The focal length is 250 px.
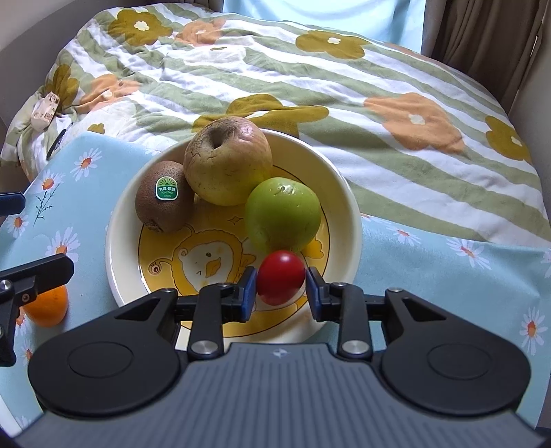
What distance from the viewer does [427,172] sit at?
0.478m

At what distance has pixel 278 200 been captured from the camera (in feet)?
0.544

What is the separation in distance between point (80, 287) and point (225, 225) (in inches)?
6.27

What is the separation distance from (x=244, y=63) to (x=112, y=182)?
650 millimetres

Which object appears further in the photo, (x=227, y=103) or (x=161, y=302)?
(x=227, y=103)

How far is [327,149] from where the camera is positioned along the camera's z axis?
503 mm

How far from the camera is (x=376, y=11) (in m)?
0.931

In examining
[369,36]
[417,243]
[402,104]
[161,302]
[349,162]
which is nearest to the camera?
[161,302]

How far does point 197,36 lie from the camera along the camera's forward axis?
0.874 meters

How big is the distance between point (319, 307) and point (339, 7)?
142.8cm

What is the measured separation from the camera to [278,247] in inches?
6.68

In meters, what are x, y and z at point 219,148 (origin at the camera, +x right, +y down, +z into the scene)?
(-0.041, -0.044, 0.174)

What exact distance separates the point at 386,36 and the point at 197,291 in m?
1.428

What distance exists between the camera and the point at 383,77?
0.676 metres

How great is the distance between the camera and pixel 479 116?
2.006ft

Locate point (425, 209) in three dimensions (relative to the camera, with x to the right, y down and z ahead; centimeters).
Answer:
(27.8, -0.5, 42.9)

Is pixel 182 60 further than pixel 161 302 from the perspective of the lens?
Yes

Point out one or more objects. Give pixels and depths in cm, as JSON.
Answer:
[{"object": "green apple", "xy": [282, 215], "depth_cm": 16.5}, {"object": "kiwi", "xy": [162, 196], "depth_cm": 18.4}, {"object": "wrinkled yellow-brown apple", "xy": [227, 162], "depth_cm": 17.3}, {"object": "white bowl", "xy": [117, 248], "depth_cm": 17.3}, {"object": "small red tomato", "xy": [281, 283], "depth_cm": 12.8}]
